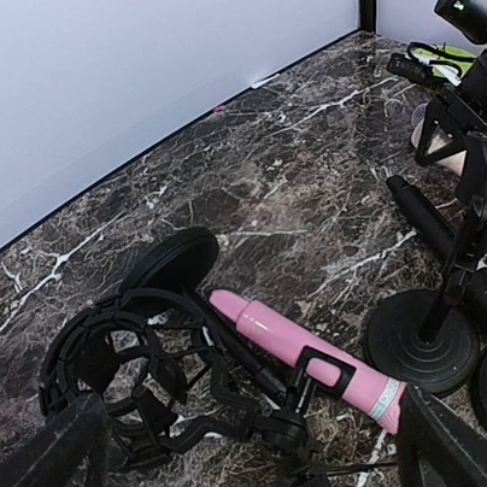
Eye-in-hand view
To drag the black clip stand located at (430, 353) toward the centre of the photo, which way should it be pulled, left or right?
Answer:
left
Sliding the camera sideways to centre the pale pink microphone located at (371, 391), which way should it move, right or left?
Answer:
right
